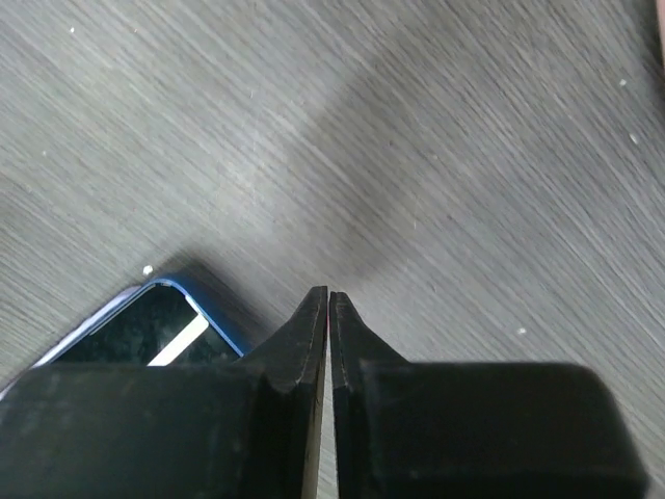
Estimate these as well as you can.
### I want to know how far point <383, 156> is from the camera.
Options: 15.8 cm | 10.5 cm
15.8 cm

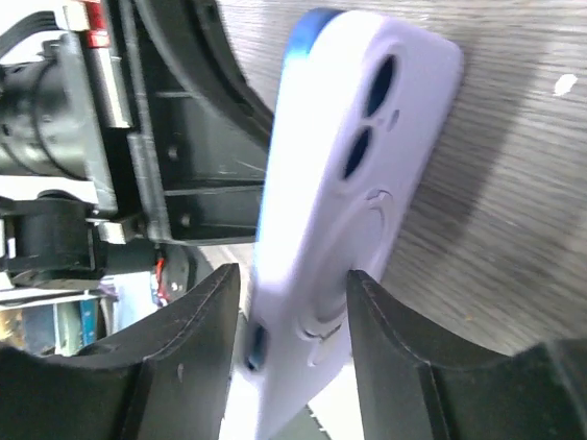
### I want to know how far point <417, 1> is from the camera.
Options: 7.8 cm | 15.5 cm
15.5 cm

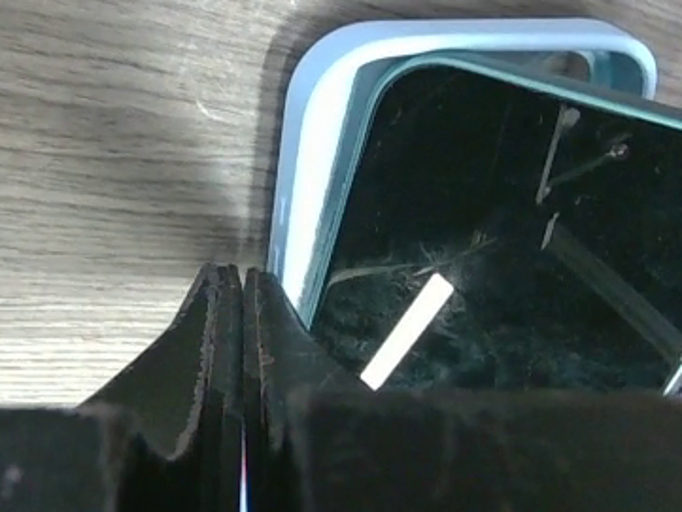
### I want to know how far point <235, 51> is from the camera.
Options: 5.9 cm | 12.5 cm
12.5 cm

